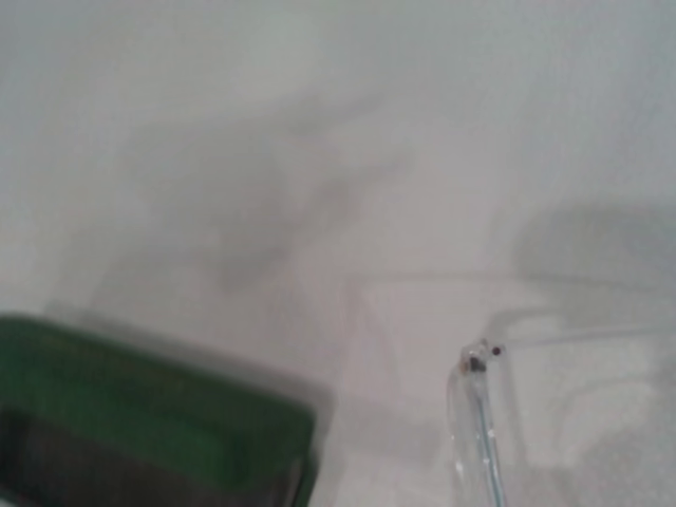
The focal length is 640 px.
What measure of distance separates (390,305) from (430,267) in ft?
0.078

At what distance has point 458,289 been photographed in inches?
10.46

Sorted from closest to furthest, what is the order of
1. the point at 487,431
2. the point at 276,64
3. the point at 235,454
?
the point at 235,454
the point at 487,431
the point at 276,64

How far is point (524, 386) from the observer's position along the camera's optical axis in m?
0.247

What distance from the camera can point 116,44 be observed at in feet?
1.214

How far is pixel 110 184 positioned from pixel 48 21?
0.429 ft

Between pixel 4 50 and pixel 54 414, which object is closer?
pixel 54 414

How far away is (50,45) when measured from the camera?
15.25 inches

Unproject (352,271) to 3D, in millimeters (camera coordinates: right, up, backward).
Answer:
(3, -7, -284)

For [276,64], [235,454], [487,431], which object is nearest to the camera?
[235,454]

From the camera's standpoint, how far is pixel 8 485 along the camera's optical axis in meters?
0.292

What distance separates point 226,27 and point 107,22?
0.082m

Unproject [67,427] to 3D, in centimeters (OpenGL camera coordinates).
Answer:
(-9.3, -5.8, -21.7)

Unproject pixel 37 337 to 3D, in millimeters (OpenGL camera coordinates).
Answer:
(-123, -33, -258)

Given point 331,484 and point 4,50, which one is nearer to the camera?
point 331,484

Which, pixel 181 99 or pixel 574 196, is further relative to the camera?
pixel 181 99

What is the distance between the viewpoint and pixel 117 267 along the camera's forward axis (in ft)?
1.062

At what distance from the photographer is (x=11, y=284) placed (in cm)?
34.2

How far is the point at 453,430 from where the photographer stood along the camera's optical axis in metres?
0.251

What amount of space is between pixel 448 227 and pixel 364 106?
0.075m

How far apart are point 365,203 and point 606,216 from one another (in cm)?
10.1

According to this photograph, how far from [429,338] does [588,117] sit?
11.4 centimetres

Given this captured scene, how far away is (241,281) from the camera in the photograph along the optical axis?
0.982 ft
